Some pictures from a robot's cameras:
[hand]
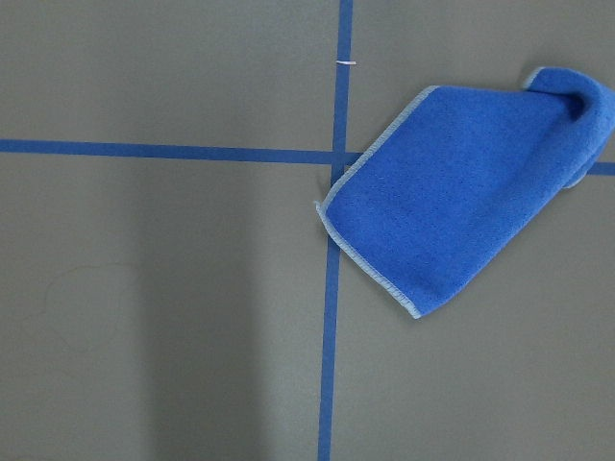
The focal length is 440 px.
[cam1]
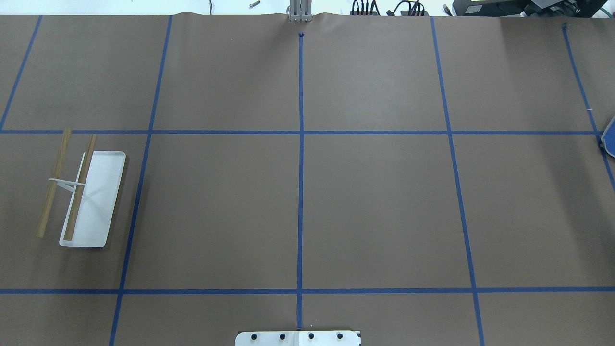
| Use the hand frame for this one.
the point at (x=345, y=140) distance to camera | 34.6cm. |
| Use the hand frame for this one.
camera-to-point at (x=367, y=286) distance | 35.4cm. |
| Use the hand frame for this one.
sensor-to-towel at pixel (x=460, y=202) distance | 34.4cm. |
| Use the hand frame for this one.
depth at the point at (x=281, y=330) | 35.5cm. |
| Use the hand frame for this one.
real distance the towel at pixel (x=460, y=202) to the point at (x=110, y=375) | 31.2cm. |
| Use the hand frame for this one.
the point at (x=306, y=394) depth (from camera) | 35.8cm. |
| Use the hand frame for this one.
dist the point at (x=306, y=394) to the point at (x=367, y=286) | 10.1cm. |
